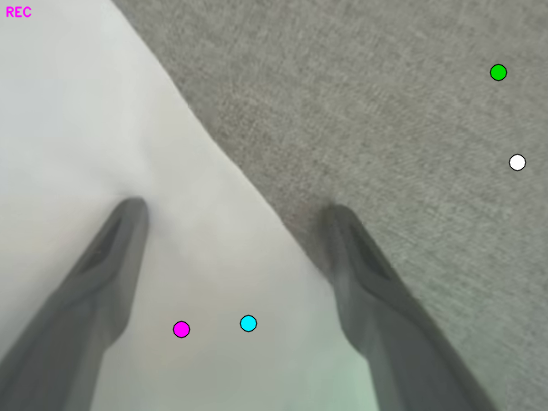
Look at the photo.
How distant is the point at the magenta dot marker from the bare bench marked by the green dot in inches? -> 3.6
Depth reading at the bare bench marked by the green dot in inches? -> 4.2
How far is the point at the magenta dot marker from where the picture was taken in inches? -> 3.7
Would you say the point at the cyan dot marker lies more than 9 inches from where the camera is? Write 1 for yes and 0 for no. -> 0
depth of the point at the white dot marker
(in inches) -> 4.2
